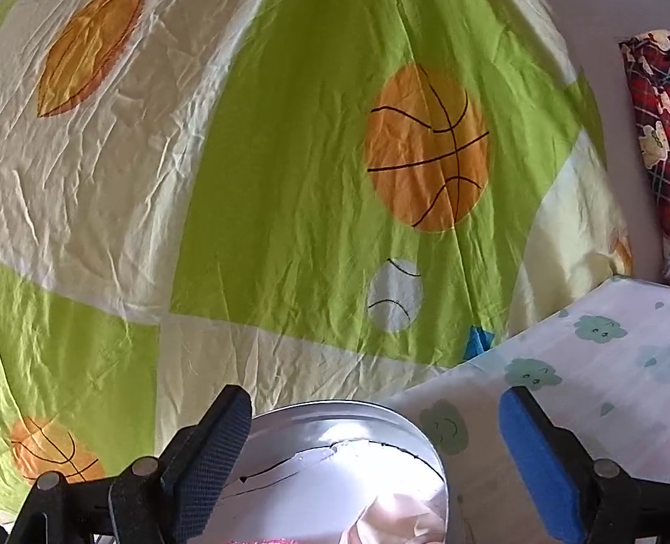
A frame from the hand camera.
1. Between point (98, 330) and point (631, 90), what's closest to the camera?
Point (98, 330), it seems.
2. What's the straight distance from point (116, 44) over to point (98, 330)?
Approximately 27.9 cm.
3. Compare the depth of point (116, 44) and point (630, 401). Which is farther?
Point (116, 44), it's more distant.
